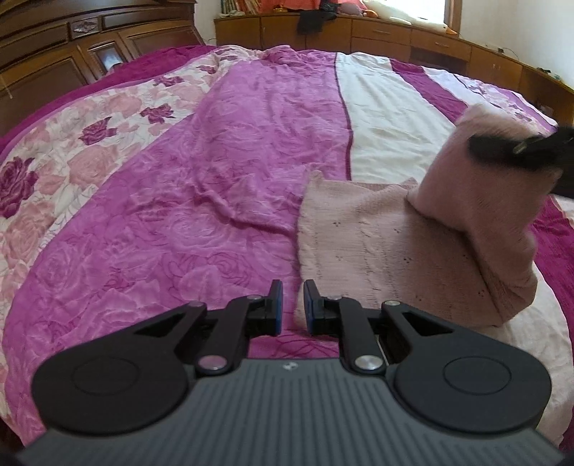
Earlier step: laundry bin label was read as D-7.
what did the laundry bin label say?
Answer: The laundry bin label said D-7.
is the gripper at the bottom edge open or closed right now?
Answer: open
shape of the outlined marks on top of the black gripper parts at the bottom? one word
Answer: oval
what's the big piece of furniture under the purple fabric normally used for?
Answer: sleeping on
From where this photo was taken, how far away is the bedspread located at (215, 200), in millimeters? Answer in JSON.
Answer: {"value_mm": 348}
So how far away from us is the spot at pixel (488, 160) in this picture, in millimeters? Answer in JSON.
Answer: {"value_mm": 140}
